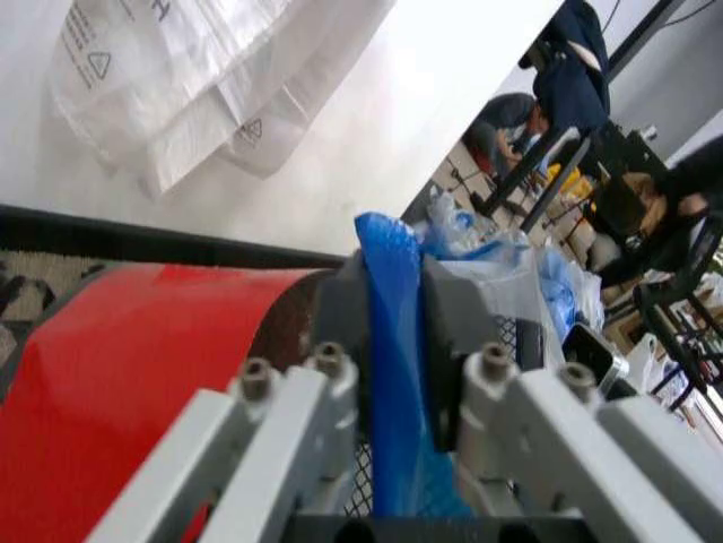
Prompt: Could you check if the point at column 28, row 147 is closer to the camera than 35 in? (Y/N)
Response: Y

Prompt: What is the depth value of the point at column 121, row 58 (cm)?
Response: Close to 30.6 cm.

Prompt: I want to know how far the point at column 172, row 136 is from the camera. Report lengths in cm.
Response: It's about 32.6 cm away.

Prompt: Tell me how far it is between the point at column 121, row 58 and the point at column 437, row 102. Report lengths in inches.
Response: 19.1 in or so.

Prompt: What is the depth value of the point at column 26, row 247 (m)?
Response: Close to 0.425 m.

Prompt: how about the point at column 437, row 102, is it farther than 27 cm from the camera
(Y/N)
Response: Y

